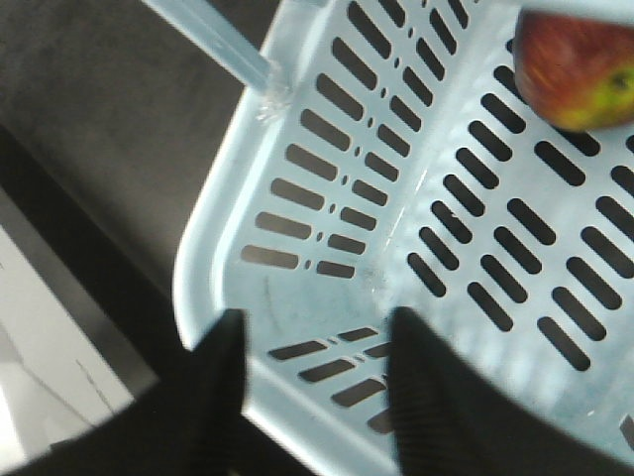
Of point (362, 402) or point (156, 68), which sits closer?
point (362, 402)

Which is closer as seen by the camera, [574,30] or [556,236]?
[574,30]

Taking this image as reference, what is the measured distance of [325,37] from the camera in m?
0.203

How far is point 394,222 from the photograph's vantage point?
305mm

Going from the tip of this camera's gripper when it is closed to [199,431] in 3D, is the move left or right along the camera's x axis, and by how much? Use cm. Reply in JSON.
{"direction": "left", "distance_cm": 1.8}

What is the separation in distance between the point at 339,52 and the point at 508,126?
0.127 metres

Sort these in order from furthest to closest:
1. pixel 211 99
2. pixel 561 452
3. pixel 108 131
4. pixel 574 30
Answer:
1. pixel 108 131
2. pixel 211 99
3. pixel 574 30
4. pixel 561 452

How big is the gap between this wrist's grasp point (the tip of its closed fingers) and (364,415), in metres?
0.082

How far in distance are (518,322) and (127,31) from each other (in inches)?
16.65

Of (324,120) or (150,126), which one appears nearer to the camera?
(324,120)

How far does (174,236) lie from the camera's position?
39.8 cm

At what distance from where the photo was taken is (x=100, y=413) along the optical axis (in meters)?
0.337

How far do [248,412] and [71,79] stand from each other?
433 mm

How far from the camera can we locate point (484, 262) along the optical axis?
11.17 inches

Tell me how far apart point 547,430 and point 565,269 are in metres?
0.219

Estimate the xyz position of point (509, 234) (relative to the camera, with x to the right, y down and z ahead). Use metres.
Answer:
(0.104, 0.006, 0.280)

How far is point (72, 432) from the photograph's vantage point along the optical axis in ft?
1.162

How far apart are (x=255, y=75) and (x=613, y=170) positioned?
197 mm

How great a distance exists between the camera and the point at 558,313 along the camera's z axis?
0.878ft

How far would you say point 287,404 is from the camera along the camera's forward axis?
185 millimetres

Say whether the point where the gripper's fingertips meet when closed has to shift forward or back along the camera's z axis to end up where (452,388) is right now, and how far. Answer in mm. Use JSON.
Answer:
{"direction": "back", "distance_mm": 37}

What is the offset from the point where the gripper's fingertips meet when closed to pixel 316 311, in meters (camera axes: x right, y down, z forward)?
(-0.004, 0.015, 0.133)

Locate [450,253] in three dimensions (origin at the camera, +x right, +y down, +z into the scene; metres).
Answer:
(0.074, 0.017, 0.291)

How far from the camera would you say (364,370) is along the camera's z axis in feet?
0.746

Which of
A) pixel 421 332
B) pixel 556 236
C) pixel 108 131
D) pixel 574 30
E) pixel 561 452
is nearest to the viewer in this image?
pixel 561 452

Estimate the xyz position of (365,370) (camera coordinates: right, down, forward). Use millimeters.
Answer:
(19, 67, 228)

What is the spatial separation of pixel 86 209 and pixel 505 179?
1.147ft
